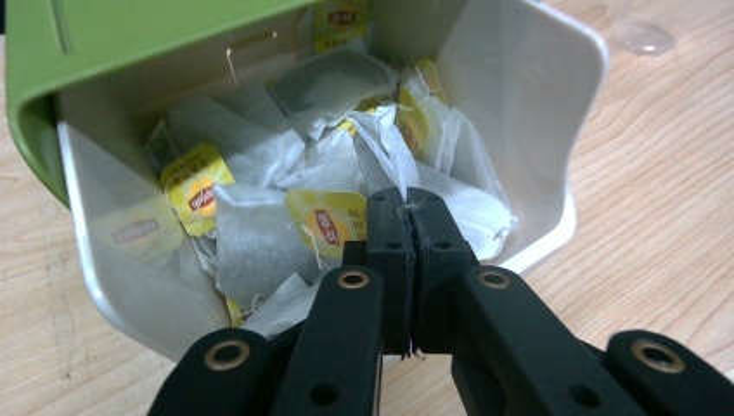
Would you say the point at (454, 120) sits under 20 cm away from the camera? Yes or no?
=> Yes
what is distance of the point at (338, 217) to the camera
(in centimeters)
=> Somewhere near 13.0 cm.
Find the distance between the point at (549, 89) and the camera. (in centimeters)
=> Approximately 12.1 cm.
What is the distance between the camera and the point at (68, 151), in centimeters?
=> Somewhere near 8.5 cm.
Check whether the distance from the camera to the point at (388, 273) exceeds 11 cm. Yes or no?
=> No
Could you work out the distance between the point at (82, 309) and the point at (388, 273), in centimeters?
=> It's about 18.8 cm.
